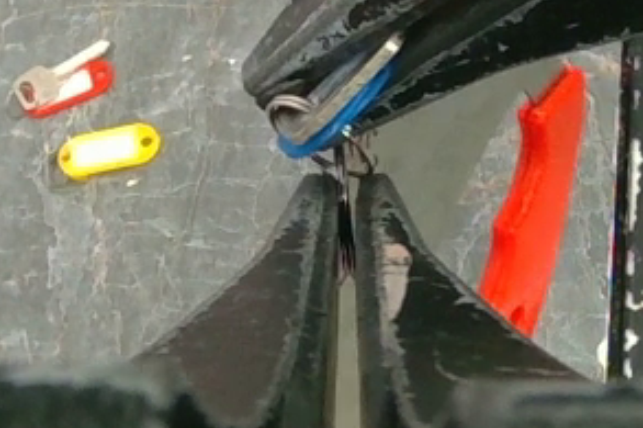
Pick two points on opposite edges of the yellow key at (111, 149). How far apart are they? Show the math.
Physical size ≈ 4.8 cm
Endpoints: (60, 162), (158, 138)
Size in the image = √((158 − 60)² + (162 − 138)²) = 101 px
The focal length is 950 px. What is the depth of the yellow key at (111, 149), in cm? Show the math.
Distance from the camera = focal length × physical size ÷ size in the image = 950 × 4.8 ÷ 101 = 45.1 cm
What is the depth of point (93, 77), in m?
0.485
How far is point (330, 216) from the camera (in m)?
0.125
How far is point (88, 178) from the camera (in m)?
0.457
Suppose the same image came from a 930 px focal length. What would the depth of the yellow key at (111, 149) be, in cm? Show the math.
Distance from the camera = focal length × physical size ÷ size in the image = 930 × 4.8 ÷ 101 = 44.2 cm
